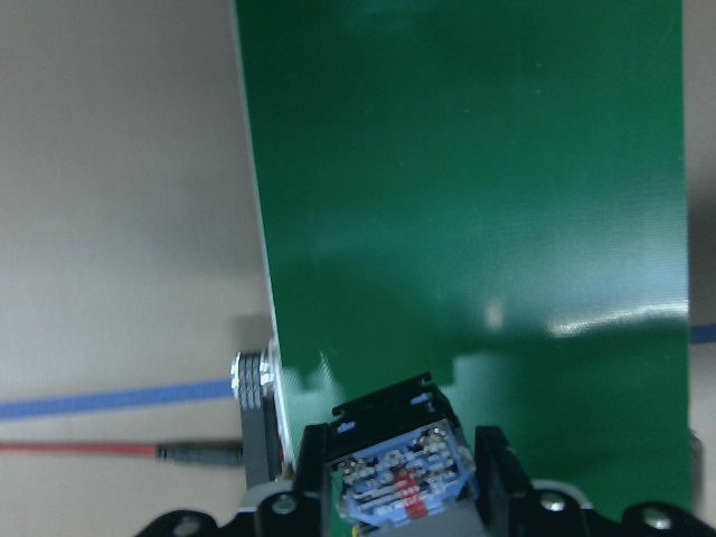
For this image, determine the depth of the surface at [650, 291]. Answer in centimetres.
18.2cm.
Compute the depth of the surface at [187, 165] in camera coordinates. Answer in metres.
0.252m.
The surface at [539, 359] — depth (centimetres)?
18.6cm.
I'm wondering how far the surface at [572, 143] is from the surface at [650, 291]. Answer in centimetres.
5.9cm.
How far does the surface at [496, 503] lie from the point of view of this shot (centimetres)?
11.7cm.
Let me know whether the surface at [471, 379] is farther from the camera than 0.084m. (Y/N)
Y.
